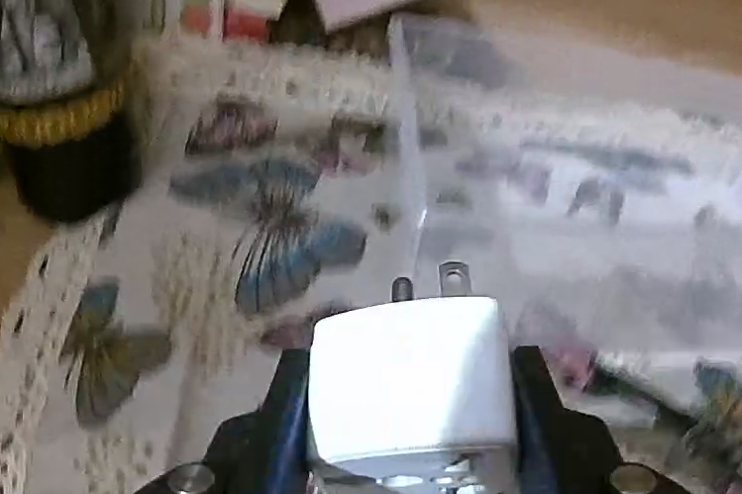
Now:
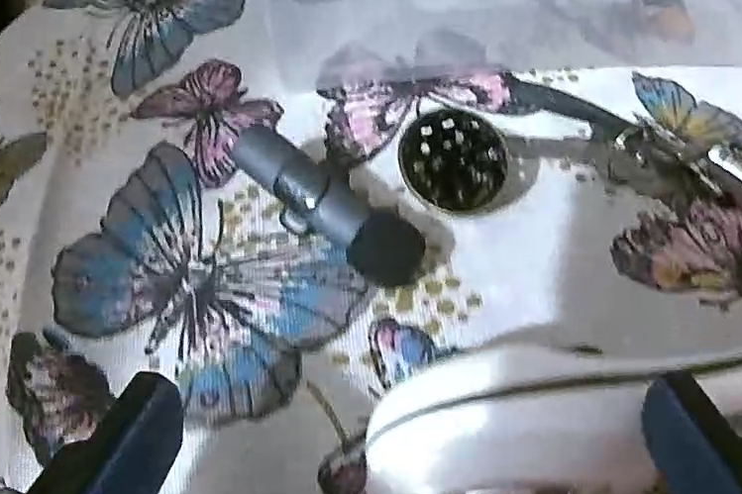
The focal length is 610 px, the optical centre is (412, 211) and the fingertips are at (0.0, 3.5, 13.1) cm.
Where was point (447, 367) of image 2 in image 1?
out of view
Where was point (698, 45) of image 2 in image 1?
out of view
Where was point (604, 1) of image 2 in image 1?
[680, 279]
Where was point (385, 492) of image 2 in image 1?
out of view
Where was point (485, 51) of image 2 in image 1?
[576, 327]
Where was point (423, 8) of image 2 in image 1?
[525, 275]
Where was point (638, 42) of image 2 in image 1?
[704, 324]
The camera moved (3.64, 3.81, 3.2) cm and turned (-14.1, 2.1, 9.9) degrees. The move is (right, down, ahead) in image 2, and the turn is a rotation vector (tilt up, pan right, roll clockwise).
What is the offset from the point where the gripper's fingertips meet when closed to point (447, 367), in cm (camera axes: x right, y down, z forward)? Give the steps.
In image 1: out of view, so can't triangulate
Depth by eye ≈ 11.8 cm
Right of the camera = (x − centre x) × depth / focal length = (447 − 412) × 11.8 / 610 = 0.7 cm
Down from the camera = (y − centre y) × depth / focal length = (367 − 211) × 11.8 / 610 = 3.0 cm
Offset = (right, down, depth) − fingertips = (0.7, 3.0, 11.8) − (0.0, 3.5, 13.1) = (0.7, -0.5, -1.3) cm
Between the fingers? yes
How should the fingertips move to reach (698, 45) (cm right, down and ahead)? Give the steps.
In image 1: out of view, so can't triangulate
Depth by eye ≈ 23.1 cm
Right of the camera ≈ 12.1 cm
Down from the camera ≈ -7.1 cm
Offset = (right, down, depth) − fingertips = (12.1, -7.1, 23.1) − (0.0, 3.5, 13.1) = (12.1, -10.6, 10.0) cm
Between the fingers? no
